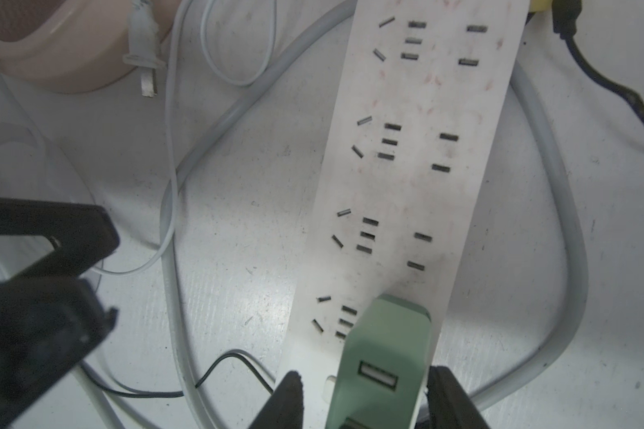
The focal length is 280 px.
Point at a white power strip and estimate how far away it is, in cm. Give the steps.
Location: (421, 158)
Endpoints: (322, 160), (477, 196)
Span in the image = √((477 - 322)² + (196 - 160)²) = 159 px
Real span ≈ 7.0 cm
Distance from the camera = focal length × real span / span in the image = 280 × 7.0 / 159 = 12.3 cm
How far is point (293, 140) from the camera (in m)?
0.17
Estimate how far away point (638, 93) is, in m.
0.14
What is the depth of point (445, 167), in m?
0.12
